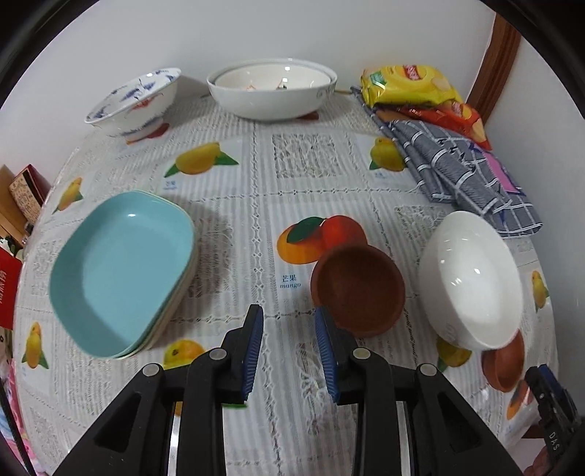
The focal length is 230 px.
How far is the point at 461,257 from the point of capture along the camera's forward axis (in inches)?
6.65

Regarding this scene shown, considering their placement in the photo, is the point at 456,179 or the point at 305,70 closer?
the point at 456,179

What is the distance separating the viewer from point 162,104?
0.241 meters

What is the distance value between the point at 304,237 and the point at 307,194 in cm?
5.2

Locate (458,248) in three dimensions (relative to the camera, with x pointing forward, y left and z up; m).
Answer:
(0.167, -0.158, 0.006)

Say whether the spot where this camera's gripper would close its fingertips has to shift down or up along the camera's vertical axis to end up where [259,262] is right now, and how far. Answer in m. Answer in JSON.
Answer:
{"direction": "up", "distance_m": 0.028}

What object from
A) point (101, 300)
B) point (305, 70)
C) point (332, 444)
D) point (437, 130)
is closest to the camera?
point (332, 444)

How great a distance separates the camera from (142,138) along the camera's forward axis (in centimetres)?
27.7

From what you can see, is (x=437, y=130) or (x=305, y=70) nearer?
(x=437, y=130)

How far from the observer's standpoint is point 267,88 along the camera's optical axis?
325 millimetres

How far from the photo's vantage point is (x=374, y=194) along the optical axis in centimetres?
23.2

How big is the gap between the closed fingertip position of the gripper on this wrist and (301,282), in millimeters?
56

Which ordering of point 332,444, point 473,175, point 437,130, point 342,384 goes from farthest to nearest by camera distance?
point 437,130
point 473,175
point 332,444
point 342,384

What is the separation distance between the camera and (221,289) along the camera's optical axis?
177 millimetres

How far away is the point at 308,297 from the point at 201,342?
0.304ft

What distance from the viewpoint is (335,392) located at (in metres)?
0.067

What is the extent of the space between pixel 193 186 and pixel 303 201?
12.2 centimetres

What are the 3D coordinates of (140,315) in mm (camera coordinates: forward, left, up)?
(150, 121, -50)

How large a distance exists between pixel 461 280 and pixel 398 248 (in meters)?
0.082

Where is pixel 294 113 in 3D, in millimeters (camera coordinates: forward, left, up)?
(260, -8, 190)

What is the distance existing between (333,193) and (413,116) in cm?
28.3

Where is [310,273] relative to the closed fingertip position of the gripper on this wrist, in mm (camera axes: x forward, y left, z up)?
(57, -18, 19)

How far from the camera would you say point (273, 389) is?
5.69 inches

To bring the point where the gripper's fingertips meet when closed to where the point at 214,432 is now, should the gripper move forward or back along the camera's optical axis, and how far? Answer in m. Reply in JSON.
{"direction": "back", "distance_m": 0.087}

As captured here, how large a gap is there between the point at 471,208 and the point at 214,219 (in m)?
0.268

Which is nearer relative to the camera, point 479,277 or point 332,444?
point 332,444

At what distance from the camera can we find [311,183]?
23.3cm
